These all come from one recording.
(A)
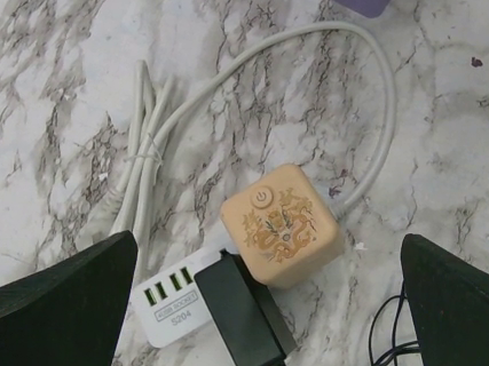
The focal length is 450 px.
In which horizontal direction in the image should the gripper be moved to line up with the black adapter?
left
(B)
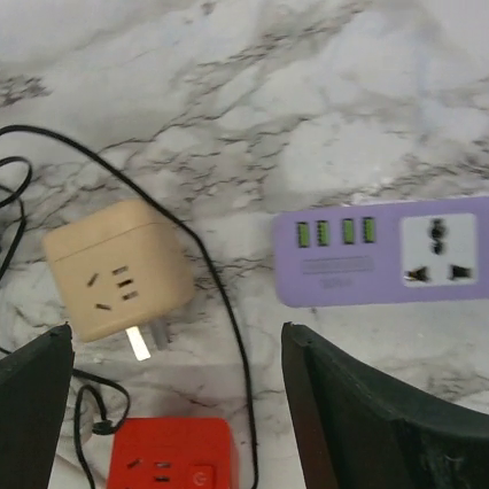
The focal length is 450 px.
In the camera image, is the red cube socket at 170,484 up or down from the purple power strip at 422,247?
down
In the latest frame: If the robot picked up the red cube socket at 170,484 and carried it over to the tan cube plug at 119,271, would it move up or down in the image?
up
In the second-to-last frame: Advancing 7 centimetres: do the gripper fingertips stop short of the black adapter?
no
